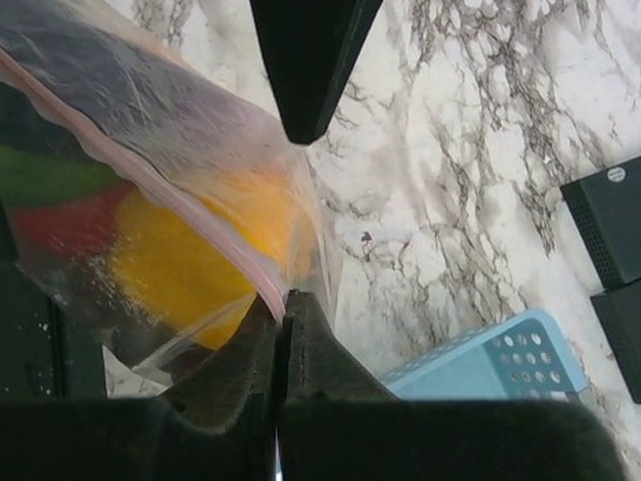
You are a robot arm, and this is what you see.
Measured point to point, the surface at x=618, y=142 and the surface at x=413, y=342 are 29.6 centimetres apart.
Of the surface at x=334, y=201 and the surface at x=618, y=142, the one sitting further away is the surface at x=618, y=142.
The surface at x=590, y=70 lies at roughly 53.5 centimetres from the camera.
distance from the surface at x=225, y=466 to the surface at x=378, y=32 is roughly 48.7 centimetres
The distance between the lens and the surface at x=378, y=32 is 48.3 centimetres.
